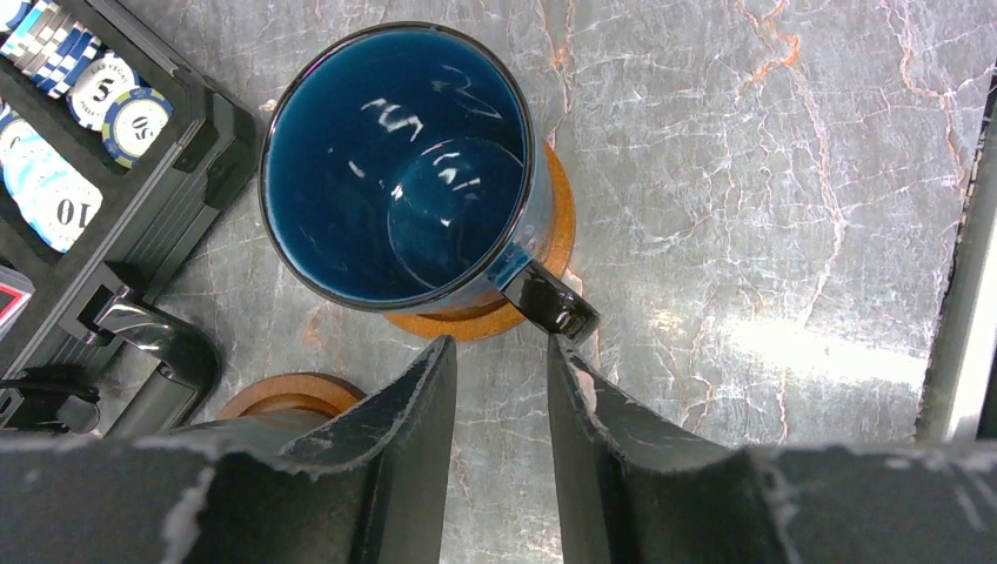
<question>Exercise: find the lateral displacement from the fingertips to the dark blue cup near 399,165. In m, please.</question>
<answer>The off-center distance of the dark blue cup near 399,165 from the gripper centerline is 0.041 m left.</answer>
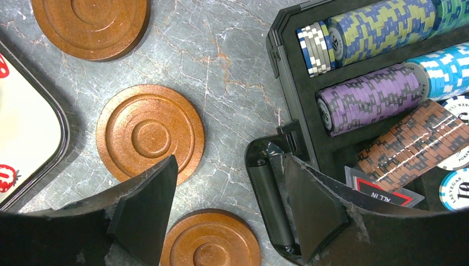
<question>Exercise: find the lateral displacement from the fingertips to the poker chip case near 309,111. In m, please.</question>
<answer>The off-center distance of the poker chip case near 309,111 from the gripper centerline is 0.065 m right.</answer>
